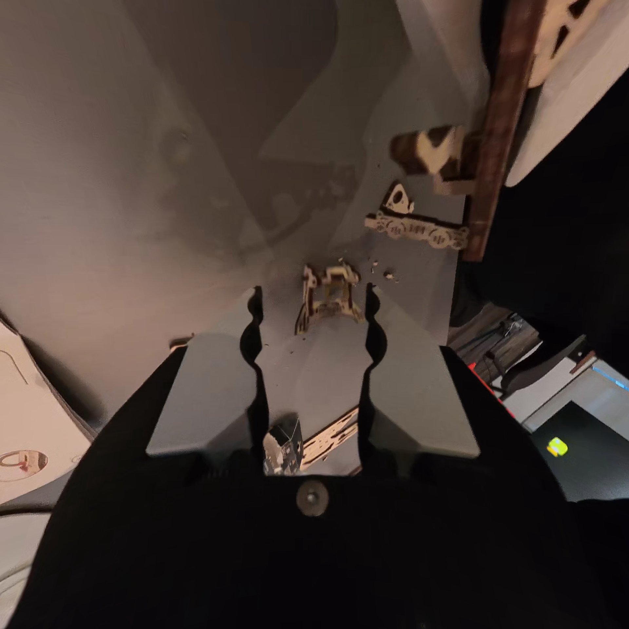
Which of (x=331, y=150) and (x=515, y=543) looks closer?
(x=515, y=543)

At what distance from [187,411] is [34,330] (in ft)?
0.341

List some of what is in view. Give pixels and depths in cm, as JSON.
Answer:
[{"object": "small bracket assembly", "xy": [327, 299], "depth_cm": 19.3}]

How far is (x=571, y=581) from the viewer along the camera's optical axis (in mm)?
43

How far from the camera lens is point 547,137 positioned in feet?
0.198

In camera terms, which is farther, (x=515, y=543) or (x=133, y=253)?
(x=133, y=253)

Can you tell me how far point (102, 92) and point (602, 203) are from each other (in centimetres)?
26.6

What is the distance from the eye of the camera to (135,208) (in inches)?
4.28

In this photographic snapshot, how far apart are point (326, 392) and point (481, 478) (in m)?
0.251

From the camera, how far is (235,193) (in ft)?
0.408

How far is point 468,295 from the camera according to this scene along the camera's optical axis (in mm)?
338

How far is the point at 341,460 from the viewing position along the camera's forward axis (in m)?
0.509

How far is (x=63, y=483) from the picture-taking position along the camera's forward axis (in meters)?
0.181

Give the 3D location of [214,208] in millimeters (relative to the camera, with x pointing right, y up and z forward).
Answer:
(-47, 50, 124)

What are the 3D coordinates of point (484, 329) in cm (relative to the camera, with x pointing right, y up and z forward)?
(183.2, -16.0, 284.1)

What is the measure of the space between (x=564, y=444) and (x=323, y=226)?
4.203 metres

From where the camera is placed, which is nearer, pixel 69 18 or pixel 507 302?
pixel 69 18

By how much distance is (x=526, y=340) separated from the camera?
4198mm
